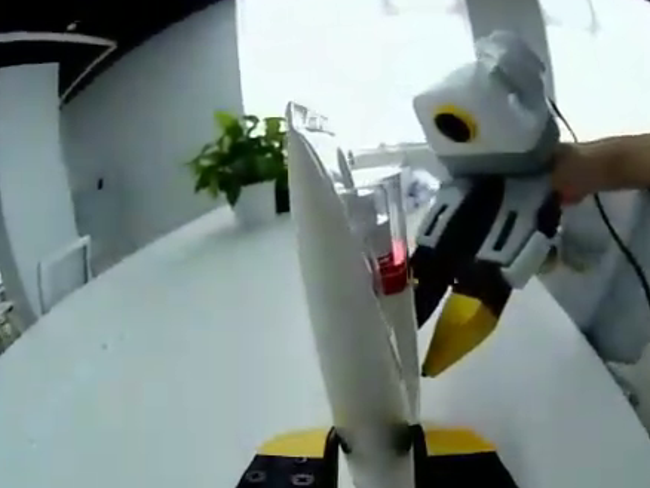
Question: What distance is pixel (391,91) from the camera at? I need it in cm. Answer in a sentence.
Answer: The image puts pixel (391,91) at a depth of 211.9 cm.

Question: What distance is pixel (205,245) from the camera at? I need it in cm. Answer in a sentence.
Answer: The image puts pixel (205,245) at a depth of 85.7 cm.

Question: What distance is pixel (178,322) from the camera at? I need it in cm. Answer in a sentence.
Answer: The image puts pixel (178,322) at a depth of 41.3 cm.

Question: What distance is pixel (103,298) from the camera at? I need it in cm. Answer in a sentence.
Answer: The image puts pixel (103,298) at a depth of 62.0 cm.

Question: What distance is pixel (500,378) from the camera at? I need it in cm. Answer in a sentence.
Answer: The image puts pixel (500,378) at a depth of 20.0 cm.

